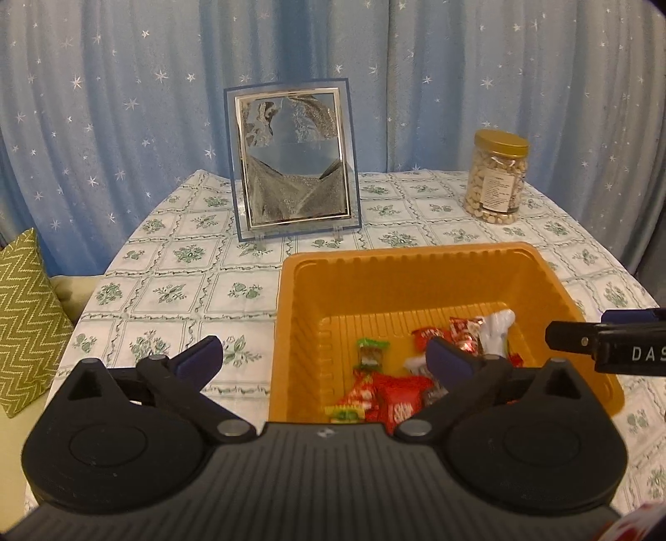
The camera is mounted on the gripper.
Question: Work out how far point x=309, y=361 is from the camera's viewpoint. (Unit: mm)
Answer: approx. 253 mm

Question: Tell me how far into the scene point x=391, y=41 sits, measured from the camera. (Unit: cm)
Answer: approx. 50 cm

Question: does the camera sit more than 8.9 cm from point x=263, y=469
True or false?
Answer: false

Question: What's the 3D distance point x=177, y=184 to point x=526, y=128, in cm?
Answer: approx. 94 cm

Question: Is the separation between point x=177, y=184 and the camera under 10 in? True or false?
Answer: false

